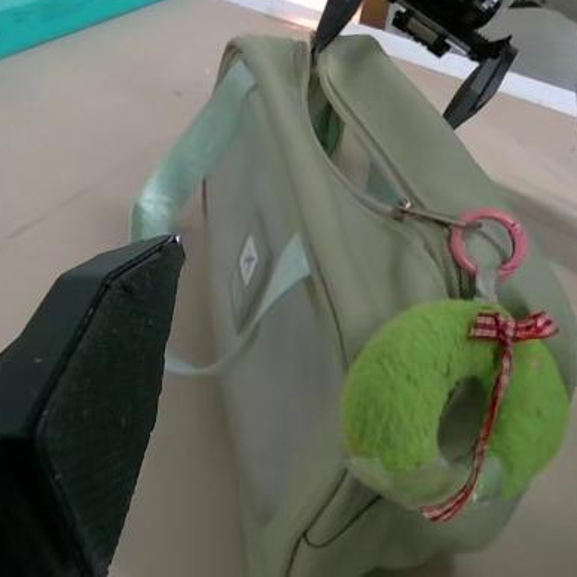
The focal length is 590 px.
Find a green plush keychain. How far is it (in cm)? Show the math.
Position in the image: (439, 345)
Edge pixels: (455, 301), (455, 513)
Span in the image = 513 − 301 = 212 px
Actual span ≈ 5.3 cm
Depth = focal length × actual span ÷ span in the image = 590 × 5.3 ÷ 212 = 14.8 cm
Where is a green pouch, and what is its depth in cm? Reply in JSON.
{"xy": [302, 152], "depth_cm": 23.2}
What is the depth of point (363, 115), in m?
0.266
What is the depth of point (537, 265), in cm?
19.4
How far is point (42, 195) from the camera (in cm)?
39.6
